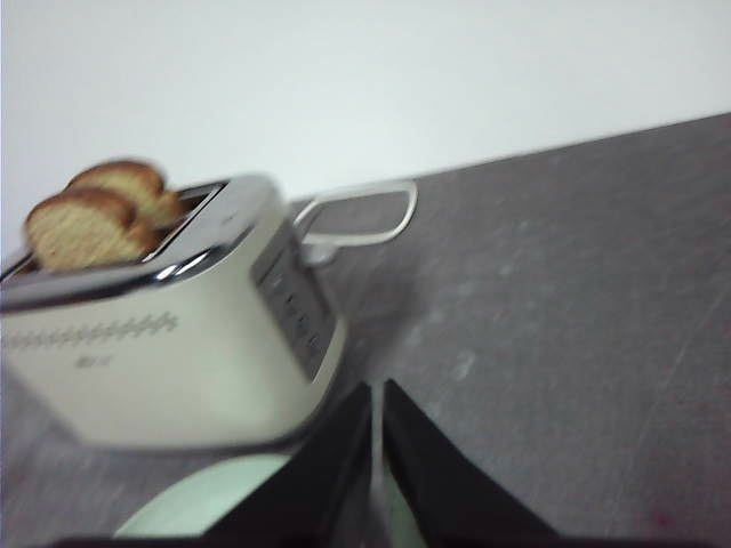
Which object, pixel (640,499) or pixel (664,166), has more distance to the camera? pixel (664,166)
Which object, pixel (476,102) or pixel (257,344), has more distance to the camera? pixel (476,102)
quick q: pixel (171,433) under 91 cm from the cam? yes
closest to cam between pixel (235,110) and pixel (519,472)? pixel (519,472)
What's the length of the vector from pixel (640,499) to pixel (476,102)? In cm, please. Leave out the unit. 54.7
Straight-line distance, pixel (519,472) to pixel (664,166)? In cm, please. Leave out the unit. 42.0
